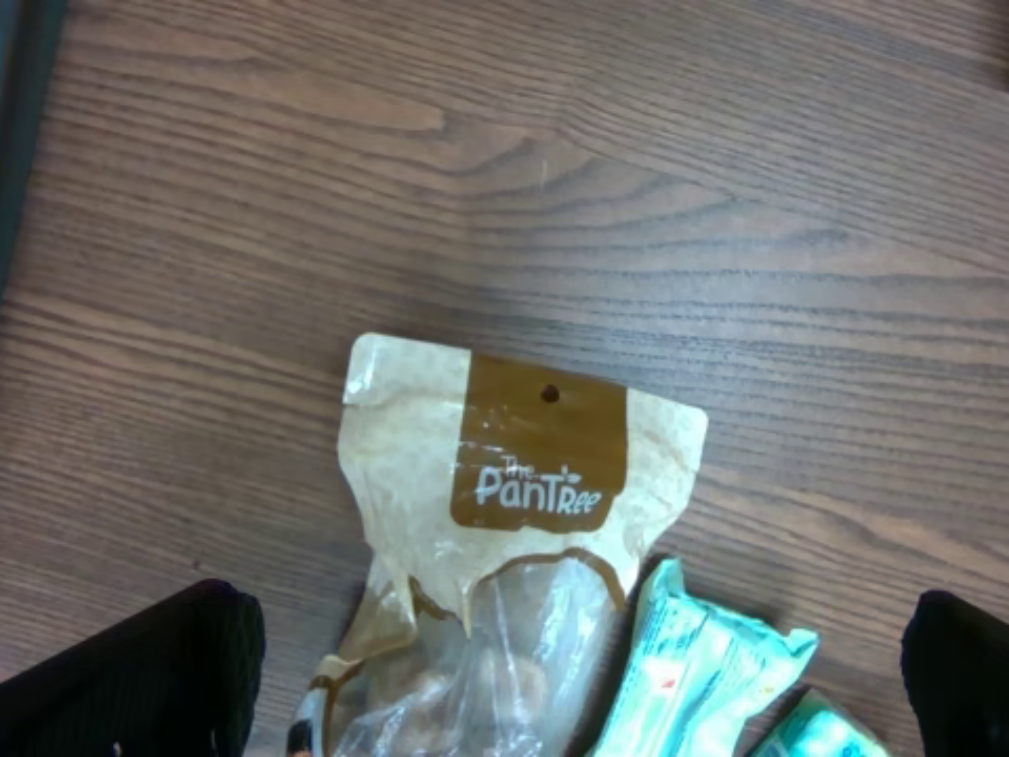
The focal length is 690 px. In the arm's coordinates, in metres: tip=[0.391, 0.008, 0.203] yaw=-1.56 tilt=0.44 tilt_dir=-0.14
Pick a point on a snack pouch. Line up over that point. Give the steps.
Snack pouch: pixel (520, 465)
Where the gripper would land: (542, 463)
Offset right in the image ≈ -0.008 m
Offset up in the image ≈ -0.001 m
Image right, in the arm's axes = (cos(yaw), sin(yaw)) = (cos(-1.56), sin(-1.56)) = (0.011, -1.000)
Image up, in the arm's axes = (-sin(yaw), cos(yaw)) = (1.000, 0.011)
Move = offset right × image right + offset up × image up = -0.008 × (0.011, -1.000) + (-0.001) × (1.000, 0.011) = (-0.001, 0.008) m
Target = tip + move = (0.391, 0.008) + (-0.001, 0.008) = (0.390, 0.016) m
Distance to move = √((-0.001)² + 0.008²) = 0.008 m
Lined up before moving (within 0.02 m)? 0.008 < 0.02, so yes
